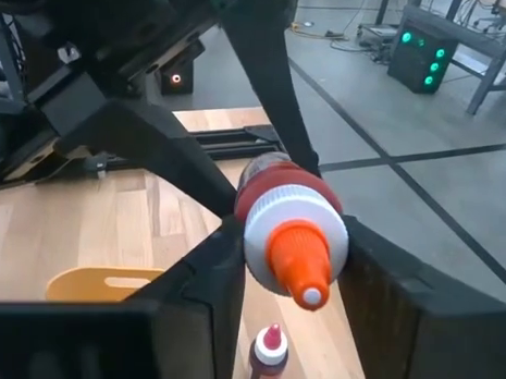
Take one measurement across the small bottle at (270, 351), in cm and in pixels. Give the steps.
True size ≈ 3.4 cm
Edge pixels: (249, 351), (287, 351)
Apparent size = 287 − 249 = 38 px
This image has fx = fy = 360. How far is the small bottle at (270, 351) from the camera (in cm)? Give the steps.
Distance from the camera = focal length × true size ÷ apparent size = 360 × 3.4 ÷ 38 = 32.2 cm
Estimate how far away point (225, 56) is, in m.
3.589
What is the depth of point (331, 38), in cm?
433.3
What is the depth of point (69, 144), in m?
0.125
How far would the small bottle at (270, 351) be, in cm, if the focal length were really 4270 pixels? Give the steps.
Distance from the camera = focal length × true size ÷ apparent size = 4270 × 3.4 ÷ 38 = 382.1 cm
